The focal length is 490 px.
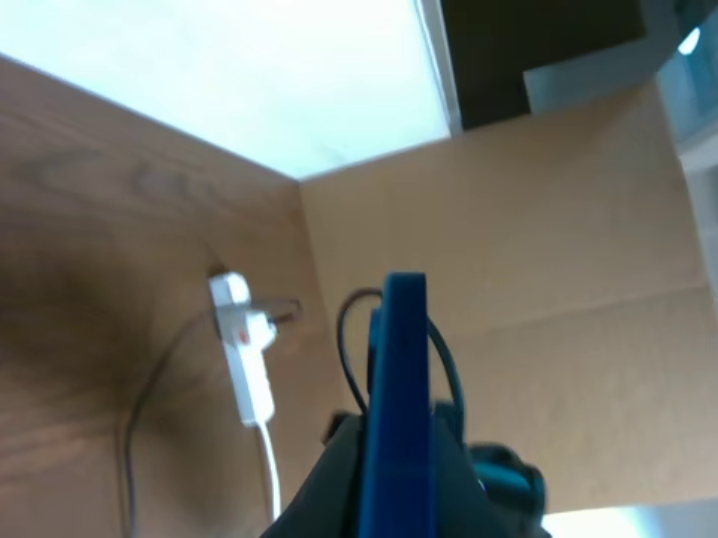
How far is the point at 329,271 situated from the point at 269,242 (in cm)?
21.9

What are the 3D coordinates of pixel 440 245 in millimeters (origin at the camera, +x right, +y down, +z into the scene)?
(173, -49, 1015)

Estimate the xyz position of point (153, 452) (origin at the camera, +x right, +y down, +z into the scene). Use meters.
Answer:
(-0.207, 0.186, 0.508)

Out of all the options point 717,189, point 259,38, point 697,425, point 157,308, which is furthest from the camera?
point 717,189

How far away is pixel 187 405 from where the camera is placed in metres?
0.58

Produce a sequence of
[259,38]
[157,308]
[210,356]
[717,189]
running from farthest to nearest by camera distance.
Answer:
[717,189], [210,356], [157,308], [259,38]

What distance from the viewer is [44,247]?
44.3cm

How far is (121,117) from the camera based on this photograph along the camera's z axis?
0.58 m

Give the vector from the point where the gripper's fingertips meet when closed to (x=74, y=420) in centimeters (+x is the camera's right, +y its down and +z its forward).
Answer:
(-24.7, 9.5, 33.5)

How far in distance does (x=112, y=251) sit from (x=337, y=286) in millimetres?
608

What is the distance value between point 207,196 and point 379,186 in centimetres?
42.2

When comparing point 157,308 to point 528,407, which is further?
point 528,407

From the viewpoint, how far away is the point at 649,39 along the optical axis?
911 millimetres

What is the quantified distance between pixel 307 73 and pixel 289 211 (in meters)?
0.46

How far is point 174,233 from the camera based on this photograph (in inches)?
24.74

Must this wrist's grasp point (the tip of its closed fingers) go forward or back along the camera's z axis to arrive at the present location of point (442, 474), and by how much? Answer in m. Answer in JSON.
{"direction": "back", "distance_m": 0.027}

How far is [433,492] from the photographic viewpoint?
6.5cm

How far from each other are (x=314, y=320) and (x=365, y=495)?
97.4 cm

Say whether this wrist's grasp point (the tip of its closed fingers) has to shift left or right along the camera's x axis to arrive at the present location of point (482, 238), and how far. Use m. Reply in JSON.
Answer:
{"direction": "right", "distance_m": 0.249}

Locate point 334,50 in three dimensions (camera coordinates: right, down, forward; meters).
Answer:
(-0.027, -0.244, 0.544)

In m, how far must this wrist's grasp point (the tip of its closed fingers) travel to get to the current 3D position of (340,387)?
1.02

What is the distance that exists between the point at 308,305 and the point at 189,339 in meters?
0.43

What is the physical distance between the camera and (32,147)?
0.46 m

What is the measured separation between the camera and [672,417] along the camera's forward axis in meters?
0.89

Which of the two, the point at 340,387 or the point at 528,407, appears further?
the point at 340,387

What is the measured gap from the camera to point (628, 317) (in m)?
0.91

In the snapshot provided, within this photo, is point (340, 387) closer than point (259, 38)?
No
